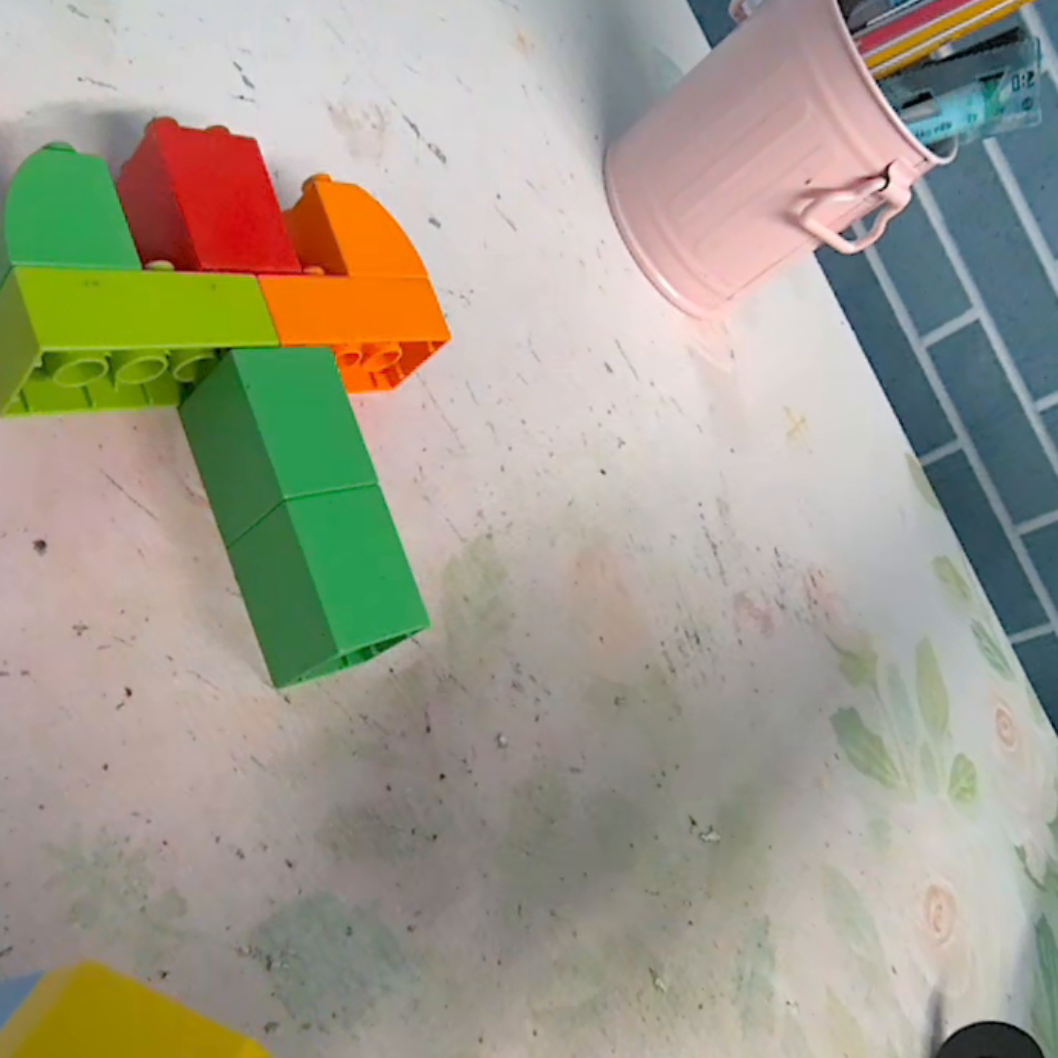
After rotating the image 360 degrees, is the green brick located at (326, 571) on the left or right of the pink cup?
Answer: left
With the photo rotated by two full turns, is the green brick located at (326, 571) to the left or right of the pink cup?
Answer: left
Suppose a leash fixed at the camera lets a toy go as far as the pink cup at most. Could the toy get to the green brick located at (326, 571)?
Answer: yes
If the camera faces along -z, as in OpenGL, which would have the smaller z coordinate, the green brick located at (326, 571) or the pink cup?
Answer: the pink cup
